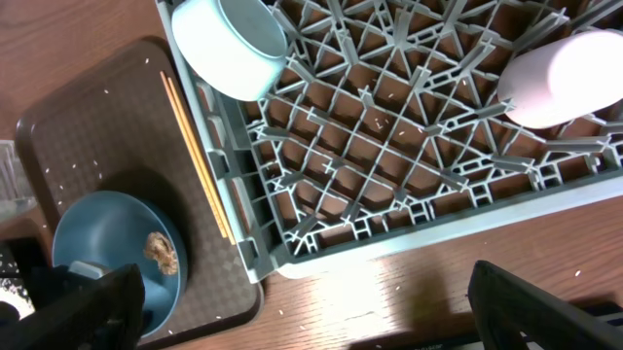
<question>What's the depth of the spot at pixel x=485, y=308 in this frame? Answer in centimetres.</question>
<answer>The range from the camera to the spot at pixel x=485, y=308 is 8.6 cm.</answer>
<question>Answer this for the image: the spot at pixel x=350, y=23 closer to the camera than the spot at pixel x=161, y=159? Reply YES or NO.</question>
<answer>YES</answer>
<question>From where this photo was taken, how far away is the spot at pixel x=260, y=231? Answer in centimetres.</question>
<answer>The distance between the camera and the spot at pixel x=260, y=231 comes out to 34.7 cm.</answer>
<question>how far away is the spot at pixel x=161, y=159 from the spot at pixel x=109, y=300
Answer in centimetres.</question>
<answer>The straight-line distance between the spot at pixel x=109, y=300 and the spot at pixel x=161, y=159 is 39.6 cm.</answer>
<question>Using depth, how far is the spot at pixel x=77, y=15 from the spot at pixel x=585, y=130? Answer in centimetres.</question>
<answer>In the real scene, the spot at pixel x=77, y=15 and the spot at pixel x=585, y=130 are separated by 65.9 cm, point to point.</answer>
<question>The spot at pixel x=77, y=15: less than 100 cm from camera? Reply YES or NO.</question>
<answer>YES</answer>
<question>Pick the farther one: the spot at pixel x=585, y=130 or the spot at pixel x=109, y=300.</question>
<answer>Seen from the camera, of the spot at pixel x=585, y=130 and the spot at pixel x=109, y=300 the further one is the spot at pixel x=585, y=130.</answer>
<question>distance from the spot at pixel x=260, y=231 to the spot at pixel x=350, y=23? Answer in centimetres.</question>
<answer>The segment joining the spot at pixel x=260, y=231 and the spot at pixel x=350, y=23 has a length of 25.5 cm.</answer>
